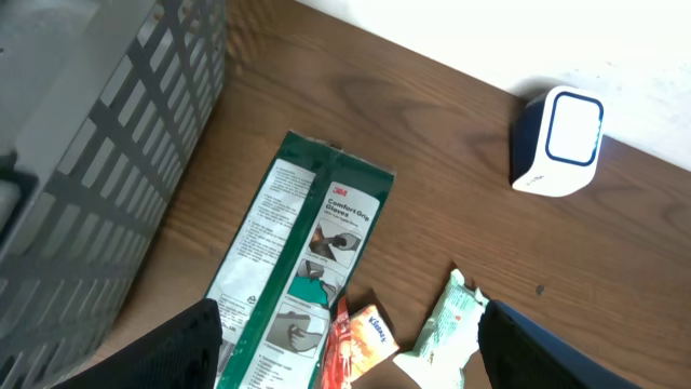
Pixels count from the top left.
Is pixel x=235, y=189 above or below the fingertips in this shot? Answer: Above
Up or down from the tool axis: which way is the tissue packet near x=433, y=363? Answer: Down
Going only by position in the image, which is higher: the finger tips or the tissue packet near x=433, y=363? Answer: The finger tips
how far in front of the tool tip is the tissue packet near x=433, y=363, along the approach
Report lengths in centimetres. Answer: 17.7 cm
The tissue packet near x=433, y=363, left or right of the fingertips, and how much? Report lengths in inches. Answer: Right by 3.5 in
